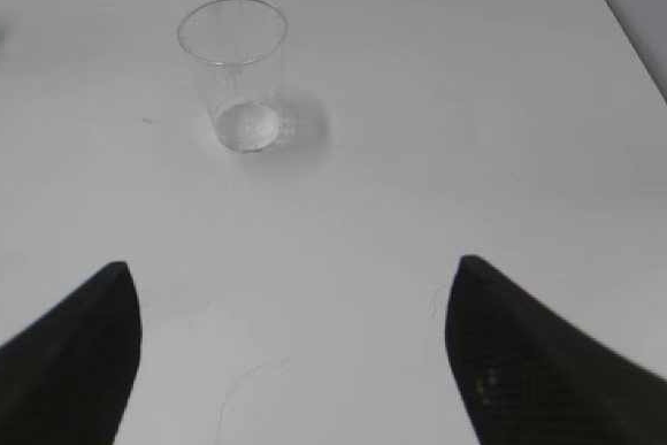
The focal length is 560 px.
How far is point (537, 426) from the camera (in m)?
0.08
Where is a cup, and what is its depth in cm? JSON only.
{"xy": [231, 37], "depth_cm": 40.9}
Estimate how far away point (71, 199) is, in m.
0.40
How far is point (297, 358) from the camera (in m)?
0.32
